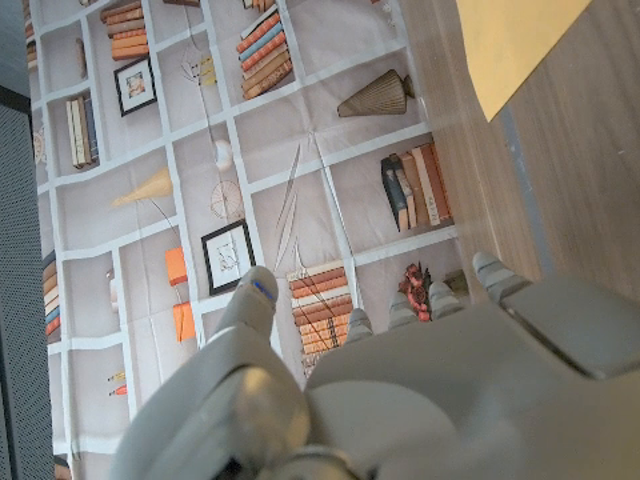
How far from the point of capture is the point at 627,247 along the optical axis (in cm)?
13.5

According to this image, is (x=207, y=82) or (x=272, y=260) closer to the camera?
(x=272, y=260)

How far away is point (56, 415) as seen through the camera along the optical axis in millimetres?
598

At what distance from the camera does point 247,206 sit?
54.4 cm

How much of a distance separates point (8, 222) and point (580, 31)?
1673mm

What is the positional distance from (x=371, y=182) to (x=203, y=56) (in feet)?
1.370

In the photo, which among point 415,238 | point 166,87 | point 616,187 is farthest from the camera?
point 166,87

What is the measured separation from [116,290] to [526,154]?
0.681 meters

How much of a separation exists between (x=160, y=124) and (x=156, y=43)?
16.9 centimetres

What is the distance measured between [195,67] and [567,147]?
2.136 ft

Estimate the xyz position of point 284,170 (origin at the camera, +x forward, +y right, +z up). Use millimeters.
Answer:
(534, -61, 113)

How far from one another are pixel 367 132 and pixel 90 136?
592 mm

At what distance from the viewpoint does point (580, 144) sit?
0.154m

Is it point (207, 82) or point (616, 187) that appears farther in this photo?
point (207, 82)

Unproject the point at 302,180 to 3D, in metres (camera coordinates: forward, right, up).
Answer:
(0.523, -0.030, 0.095)

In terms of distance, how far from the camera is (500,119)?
0.778ft

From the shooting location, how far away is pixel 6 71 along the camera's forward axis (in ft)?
3.939

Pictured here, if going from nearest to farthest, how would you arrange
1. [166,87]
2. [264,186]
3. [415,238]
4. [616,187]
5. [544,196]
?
[616,187]
[544,196]
[415,238]
[264,186]
[166,87]

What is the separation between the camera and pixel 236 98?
0.579 metres

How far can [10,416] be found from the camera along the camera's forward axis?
106.7cm

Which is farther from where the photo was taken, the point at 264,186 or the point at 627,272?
the point at 264,186

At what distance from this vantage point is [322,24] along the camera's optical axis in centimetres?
55.0

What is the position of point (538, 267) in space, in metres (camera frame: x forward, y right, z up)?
(0.231, 0.178, -0.021)
